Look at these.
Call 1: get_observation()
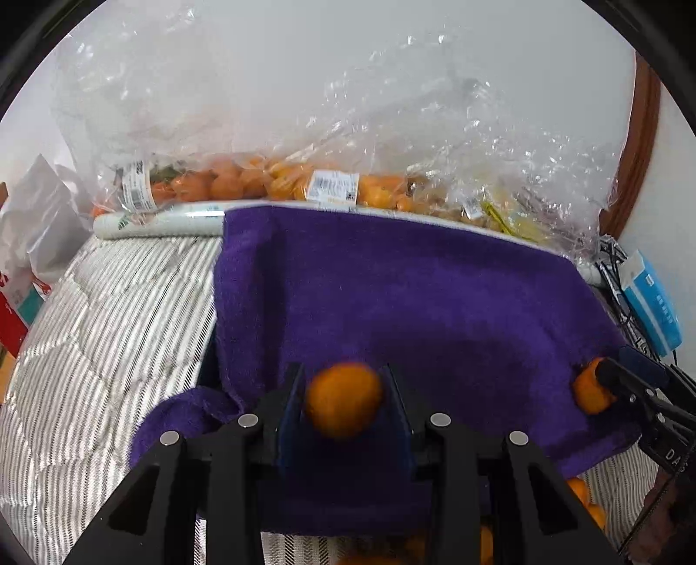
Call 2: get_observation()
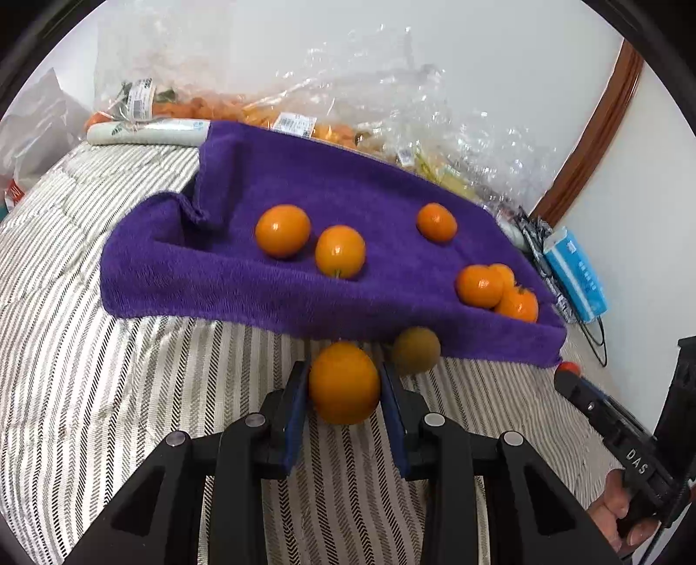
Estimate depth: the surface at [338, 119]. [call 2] 311 mm
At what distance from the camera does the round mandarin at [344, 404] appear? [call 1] 104 mm
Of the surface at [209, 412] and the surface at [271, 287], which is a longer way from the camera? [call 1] The surface at [271, 287]
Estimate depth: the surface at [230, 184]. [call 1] 260 mm
